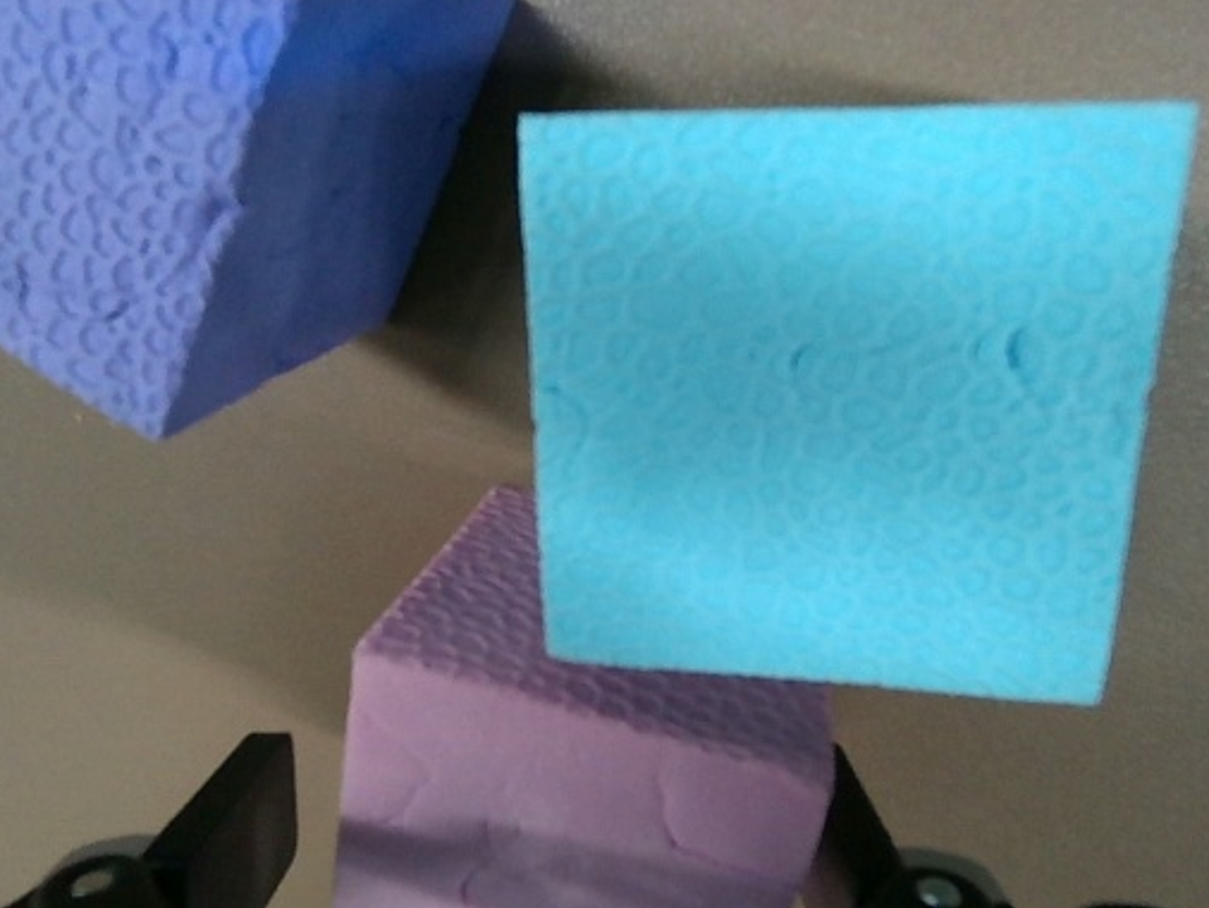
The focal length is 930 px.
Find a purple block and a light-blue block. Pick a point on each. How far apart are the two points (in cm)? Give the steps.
Purple block: pixel (572, 835), depth ≈ 11.5 cm
Light-blue block: pixel (847, 345), depth ≈ 8.8 cm
Offset in the image plane ≈ 6.4 cm
Depth offset = 11.5 - 8.8 = 2.7 cm
Distance = sqrt(offset in the image plane^2 + depth offset^2) = sqrt(6.4^2 + 2.7^2) = 6.9 cm
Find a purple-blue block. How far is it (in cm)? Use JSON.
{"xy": [151, 106], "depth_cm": 9.3}
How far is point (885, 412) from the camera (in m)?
0.089
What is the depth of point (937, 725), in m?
0.168
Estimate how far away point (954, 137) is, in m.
0.080
